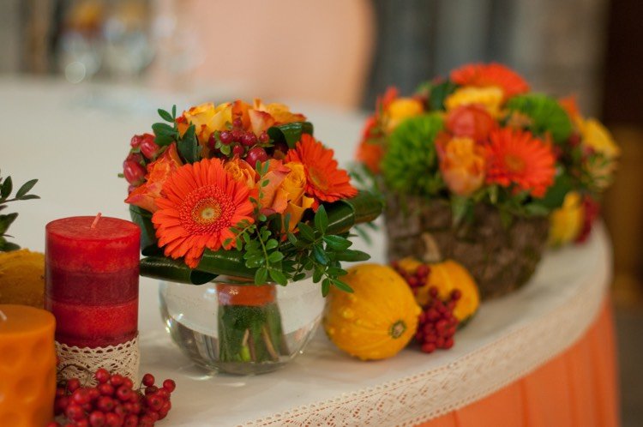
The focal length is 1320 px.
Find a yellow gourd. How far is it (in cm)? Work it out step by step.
Position in the image: (371, 313)
Edge pixels: (350, 354), (394, 270)
Apparent size = sqrt((394 - 350)^2 + (354 - 270)^2) = 95 px
Physical size: about 8.3 cm
Depth = focal length * physical size / apparent size = 1320 * 8.3 / 95 = 115.3 cm
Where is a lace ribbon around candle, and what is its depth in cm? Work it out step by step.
Position in the image: (99, 359)
Edge pixels: (59, 363), (140, 358)
Apparent size = sqrt((140 - 59)^2 + (363 - 358)^2) = 81 px
Physical size: about 6.1 cm
Depth = focal length * physical size / apparent size = 1320 * 6.1 / 81 = 99.4 cm
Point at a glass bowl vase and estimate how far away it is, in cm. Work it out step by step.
Position in the image: (241, 322)
Edge pixels: (164, 321), (318, 322)
Apparent size = sqrt((318 - 164)^2 + (322 - 321)^2) = 154 px
Physical size: about 12.6 cm
Depth = focal length * physical size / apparent size = 1320 * 12.6 / 154 = 108.0 cm
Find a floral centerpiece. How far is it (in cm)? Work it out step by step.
Position in the image: (244, 213)
Edge pixels: (172, 110), (288, 351)
Apparent size = sqrt((288 - 172)^2 + (351 - 110)^2) = 267 px
Physical size: about 21.3 cm
Depth = focal length * physical size / apparent size = 1320 * 21.3 / 267 = 105.3 cm
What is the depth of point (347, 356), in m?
1.178
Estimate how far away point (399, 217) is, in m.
1.369
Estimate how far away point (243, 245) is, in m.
1.036
